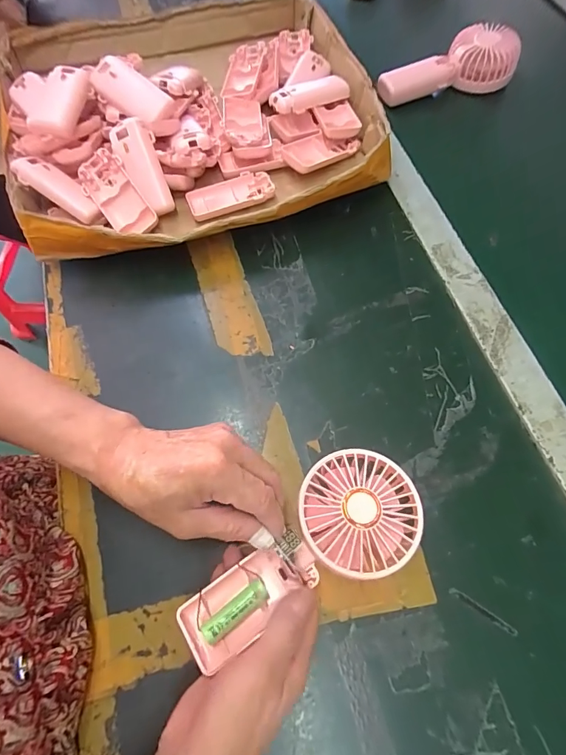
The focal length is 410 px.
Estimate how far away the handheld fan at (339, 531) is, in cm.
28.1
